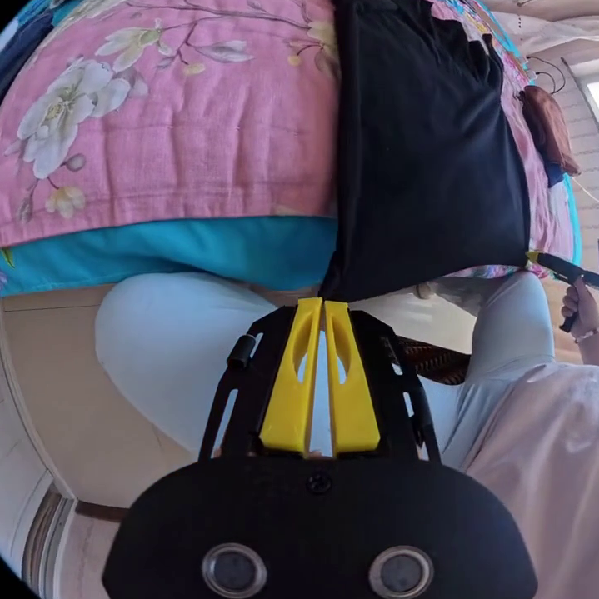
Find the depth of the surface at <284, 199>. [cm] Leave out the unit.
19.3
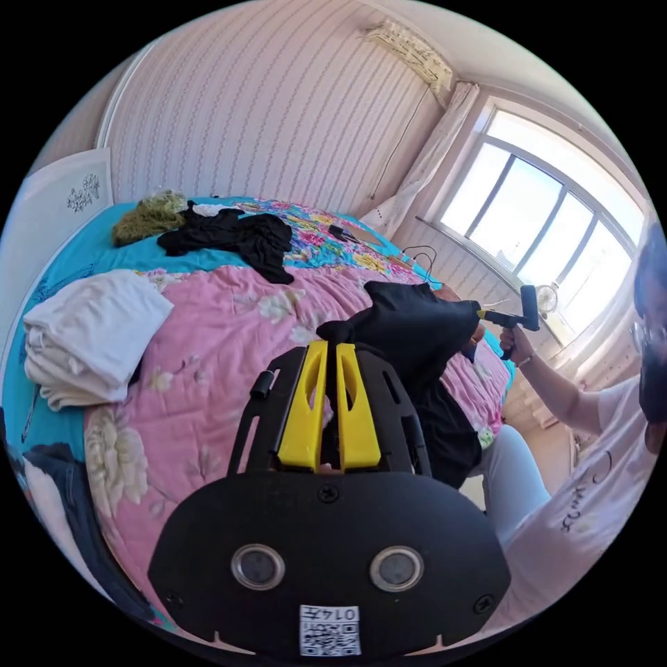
Find the depth of the surface at <425, 260>. [cm] Leave out the unit.
189.1
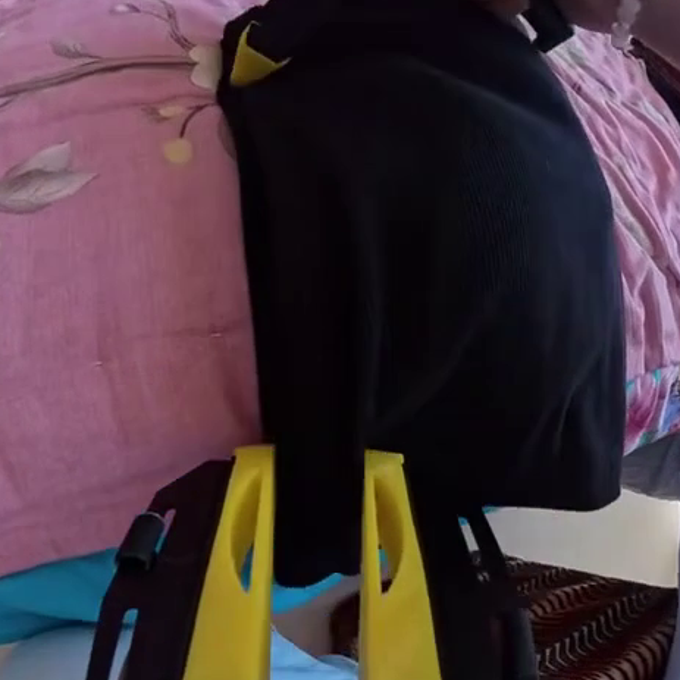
Find the depth of the surface at <209, 241>. [cm] Leave out the unit.
17.6
